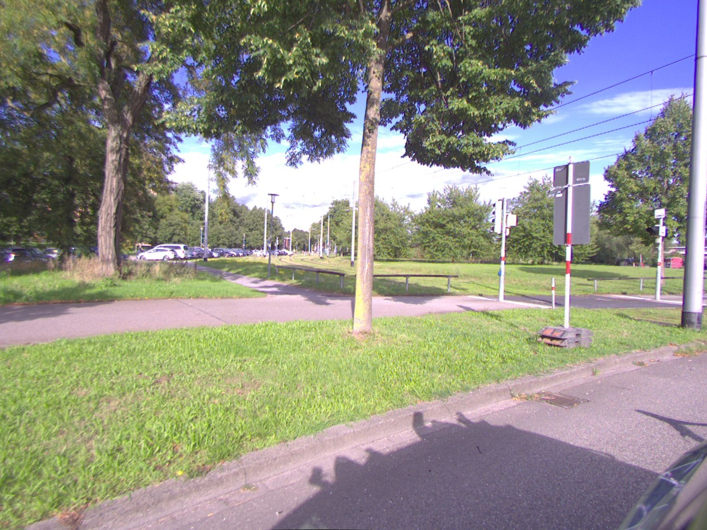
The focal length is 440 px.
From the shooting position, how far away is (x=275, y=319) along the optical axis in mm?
8979

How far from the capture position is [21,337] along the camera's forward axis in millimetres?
6256

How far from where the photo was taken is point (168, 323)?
7923 mm

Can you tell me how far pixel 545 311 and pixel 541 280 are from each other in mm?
14596

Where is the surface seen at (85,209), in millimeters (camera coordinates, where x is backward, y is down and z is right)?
(-20092, -2556, -12830)

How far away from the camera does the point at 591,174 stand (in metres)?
7.01

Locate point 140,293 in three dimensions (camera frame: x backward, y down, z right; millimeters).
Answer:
(-10706, 700, -5380)

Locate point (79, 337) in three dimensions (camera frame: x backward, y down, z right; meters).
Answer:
(-6.23, 1.04, -4.07)

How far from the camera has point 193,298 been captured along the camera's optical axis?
11.2m

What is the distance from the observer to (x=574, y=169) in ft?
23.8

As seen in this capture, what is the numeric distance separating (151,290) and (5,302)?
316 centimetres

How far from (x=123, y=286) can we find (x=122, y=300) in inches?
33.9

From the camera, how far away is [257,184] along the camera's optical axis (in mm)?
12654

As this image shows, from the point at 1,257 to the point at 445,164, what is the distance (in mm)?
17620

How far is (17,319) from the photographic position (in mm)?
7352

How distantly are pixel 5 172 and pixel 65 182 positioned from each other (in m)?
2.47

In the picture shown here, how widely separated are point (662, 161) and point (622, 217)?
122 inches

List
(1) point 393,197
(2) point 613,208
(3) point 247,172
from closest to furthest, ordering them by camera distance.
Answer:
(3) point 247,172
(2) point 613,208
(1) point 393,197

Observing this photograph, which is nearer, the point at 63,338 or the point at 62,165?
the point at 63,338

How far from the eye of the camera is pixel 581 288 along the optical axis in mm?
22082

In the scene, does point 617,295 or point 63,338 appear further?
point 617,295

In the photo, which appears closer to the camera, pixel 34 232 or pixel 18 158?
pixel 18 158

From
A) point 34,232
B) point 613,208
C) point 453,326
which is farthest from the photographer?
point 613,208
